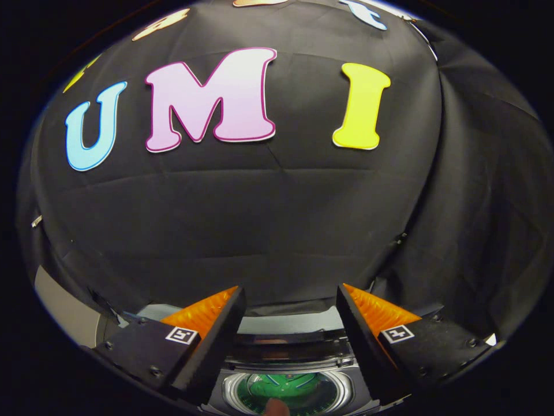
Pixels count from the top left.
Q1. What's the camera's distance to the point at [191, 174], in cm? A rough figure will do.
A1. Around 48 centimeters.

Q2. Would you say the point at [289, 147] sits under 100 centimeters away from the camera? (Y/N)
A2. Y.

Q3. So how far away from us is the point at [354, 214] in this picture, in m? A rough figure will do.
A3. Around 0.60 meters.

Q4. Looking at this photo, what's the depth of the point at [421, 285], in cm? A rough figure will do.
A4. Around 57 centimeters.

